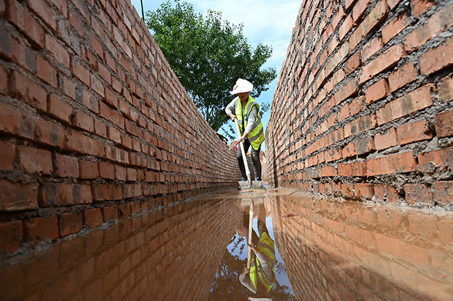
more distant of the red brick seen at [406, 105] / the worker seen at [246, 125]	the worker
real length of the worker seen at [246, 125]	1.35 meters
line length the red brick seen at [406, 105] to the worker seen at [246, 125]	3.26 meters
